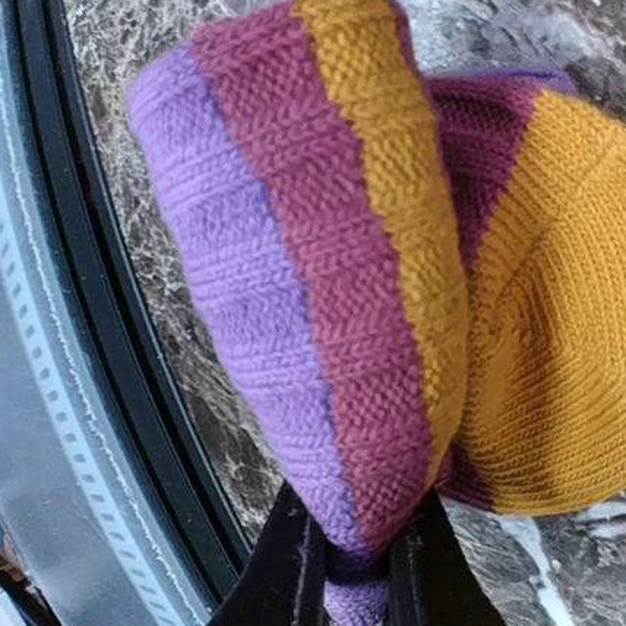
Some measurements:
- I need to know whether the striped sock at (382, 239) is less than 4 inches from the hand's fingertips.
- yes
